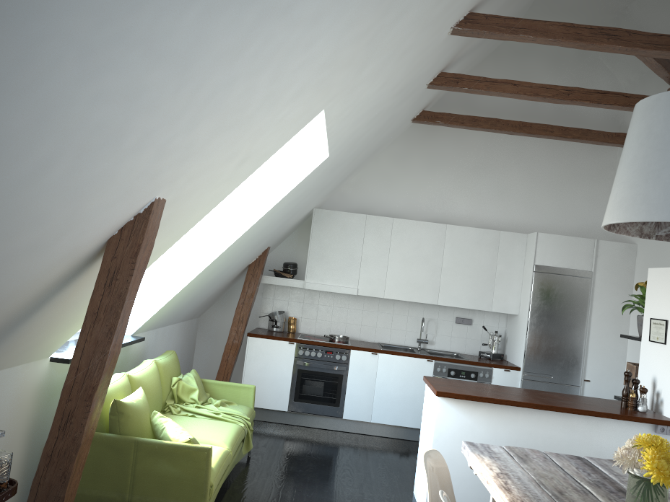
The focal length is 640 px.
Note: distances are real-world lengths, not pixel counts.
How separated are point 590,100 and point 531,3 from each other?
1540 mm

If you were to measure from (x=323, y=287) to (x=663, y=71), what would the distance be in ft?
12.7

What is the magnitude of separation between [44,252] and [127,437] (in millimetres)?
1558

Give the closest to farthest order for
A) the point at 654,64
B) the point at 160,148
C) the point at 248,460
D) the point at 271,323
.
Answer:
the point at 160,148, the point at 654,64, the point at 248,460, the point at 271,323

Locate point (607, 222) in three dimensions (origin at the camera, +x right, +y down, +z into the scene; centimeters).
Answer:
(107, -11, 253)

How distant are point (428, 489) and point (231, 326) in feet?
13.9

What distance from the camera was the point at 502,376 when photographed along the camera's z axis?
6789 millimetres

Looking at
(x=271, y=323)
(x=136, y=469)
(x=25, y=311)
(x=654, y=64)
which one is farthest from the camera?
(x=271, y=323)

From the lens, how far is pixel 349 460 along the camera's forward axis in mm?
5777

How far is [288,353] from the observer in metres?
6.83

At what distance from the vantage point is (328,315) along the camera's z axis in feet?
24.9

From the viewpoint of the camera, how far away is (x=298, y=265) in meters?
7.61

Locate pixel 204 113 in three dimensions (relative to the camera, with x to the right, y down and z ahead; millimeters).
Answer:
(-490, -518, 2398)

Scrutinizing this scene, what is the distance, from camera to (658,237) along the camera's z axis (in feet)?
9.37

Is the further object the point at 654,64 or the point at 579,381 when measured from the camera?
the point at 579,381

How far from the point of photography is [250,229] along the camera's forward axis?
524 cm

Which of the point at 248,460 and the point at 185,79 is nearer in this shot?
the point at 185,79

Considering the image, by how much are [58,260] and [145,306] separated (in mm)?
2697

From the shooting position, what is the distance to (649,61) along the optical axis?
4804 mm

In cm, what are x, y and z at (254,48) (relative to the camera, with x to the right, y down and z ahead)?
(-28, -71, 225)

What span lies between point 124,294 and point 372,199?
5136mm

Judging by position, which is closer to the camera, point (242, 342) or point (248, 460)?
point (248, 460)

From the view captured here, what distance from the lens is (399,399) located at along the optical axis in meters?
6.79
